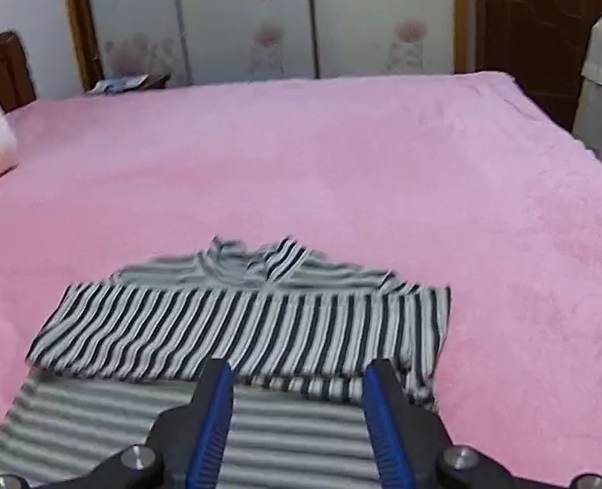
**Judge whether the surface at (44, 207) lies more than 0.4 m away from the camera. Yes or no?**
Yes

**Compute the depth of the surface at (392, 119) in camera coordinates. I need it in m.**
It's 1.108 m away.

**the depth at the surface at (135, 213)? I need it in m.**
0.783 m.

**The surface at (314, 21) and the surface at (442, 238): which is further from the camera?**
It's the surface at (314, 21).

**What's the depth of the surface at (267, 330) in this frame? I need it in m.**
0.488 m.

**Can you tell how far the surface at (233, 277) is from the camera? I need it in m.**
0.570 m or so.

